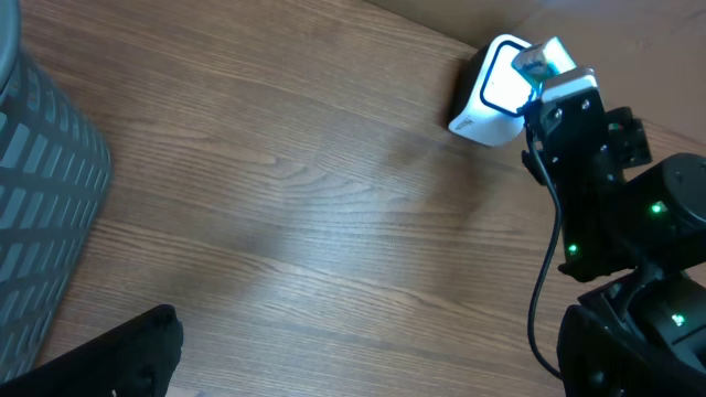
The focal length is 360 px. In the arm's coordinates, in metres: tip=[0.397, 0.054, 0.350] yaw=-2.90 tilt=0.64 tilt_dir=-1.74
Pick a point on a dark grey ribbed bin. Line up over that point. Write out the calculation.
Dark grey ribbed bin: pixel (55, 156)
Spot straight below the gripper: (270, 260)
Offset right in the picture ≈ -0.159 m
Offset up in the picture ≈ 0.080 m
Picture right, in the arm's axes = (cos(yaw), sin(yaw)) = (cos(-2.90), sin(-2.90)) = (-0.971, -0.239)
Picture up, in the arm's axes = (-sin(yaw), cos(yaw)) = (0.239, -0.971)
Move = offset right · picture right + offset up · picture up = -0.159 · (-0.971, -0.239) + 0.080 · (0.239, -0.971) = (0.174, -0.040) m
Target = tip + move = (0.397, 0.054) + (0.174, -0.040) = (0.571, 0.014) m
Length of the move = √(0.174² + (-0.040)²) = 0.179 m
Lined up before moving (within 0.02 m)? 0.179 ≥ 0.02, so no
